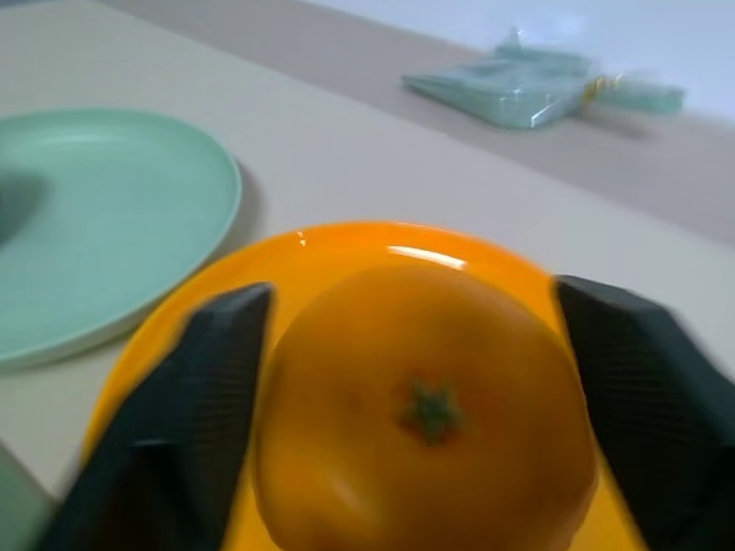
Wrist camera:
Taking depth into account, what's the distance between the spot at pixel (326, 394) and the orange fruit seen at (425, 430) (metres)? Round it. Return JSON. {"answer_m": 0.02}
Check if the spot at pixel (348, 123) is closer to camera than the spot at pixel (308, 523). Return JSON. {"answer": false}
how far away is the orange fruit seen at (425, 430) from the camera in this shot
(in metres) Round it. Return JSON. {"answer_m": 0.08}
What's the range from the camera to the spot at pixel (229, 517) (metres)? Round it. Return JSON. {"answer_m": 0.07}
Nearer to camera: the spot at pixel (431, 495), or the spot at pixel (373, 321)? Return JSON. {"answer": "spot at pixel (431, 495)"}
